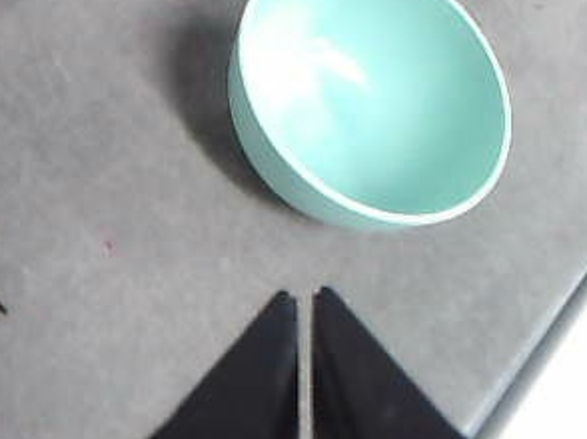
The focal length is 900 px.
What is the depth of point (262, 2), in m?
0.363
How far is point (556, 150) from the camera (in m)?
0.459
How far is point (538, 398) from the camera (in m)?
0.388
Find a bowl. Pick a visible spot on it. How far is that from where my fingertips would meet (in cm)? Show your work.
Where the fingertips would meet: at (313, 316), depth ≈ 12.3 cm
Bowl: at (368, 96), depth ≈ 41.9 cm
Forward = object depth − fingertip depth = 41.9 − 12.3 = 29.6 cm
Right of the fingertips ≈ 2.8 cm
Down from the fingertips ≈ -3.1 cm
Straight-line distance = √(forward² + right² + down²) = √(29.6² + 2.8² + (-3.1)²) = 29.9 cm
